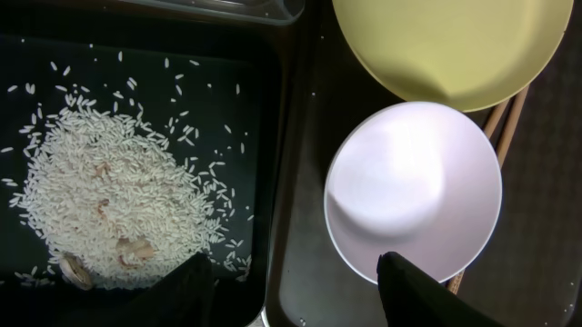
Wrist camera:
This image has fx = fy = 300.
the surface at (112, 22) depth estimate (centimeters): 16.6
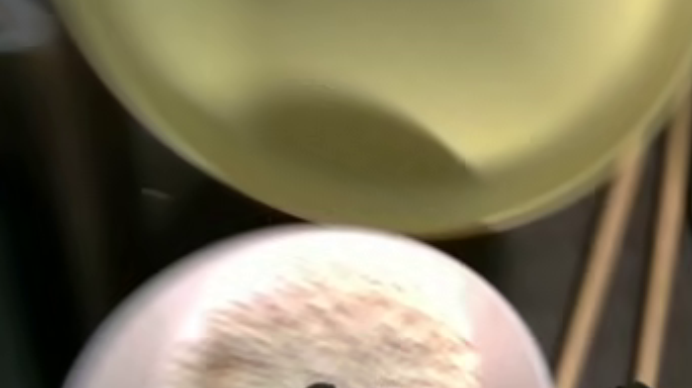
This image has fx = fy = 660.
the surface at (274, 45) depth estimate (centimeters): 19.8
